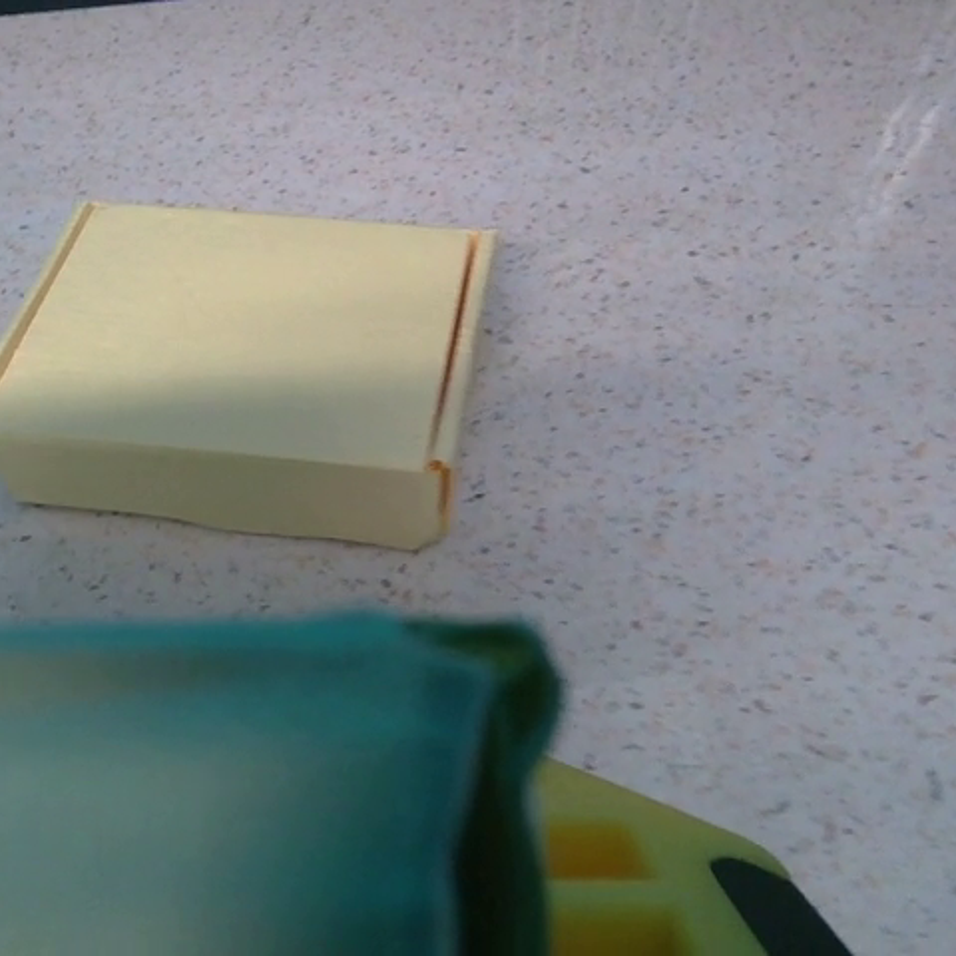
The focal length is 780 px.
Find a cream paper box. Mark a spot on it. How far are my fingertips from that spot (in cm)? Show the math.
Where the fingertips would meet: at (436, 775), depth ~ 9.3 cm
Cream paper box: at (234, 379), depth ~ 23.9 cm
Forward = object depth - fingertip depth = 23.9 - 9.3 = 14.6 cm
Right of the fingertips ~ -6.0 cm
Down from the fingertips ~ -6.7 cm
Total distance = sqrt(forward**2 + right**2 + down**2) = sqrt(14.6**2 + (-6.0)**2 + (-6.7)**2) = 17.1 cm
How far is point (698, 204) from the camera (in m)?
0.332
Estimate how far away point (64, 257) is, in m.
0.270
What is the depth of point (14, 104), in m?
0.392
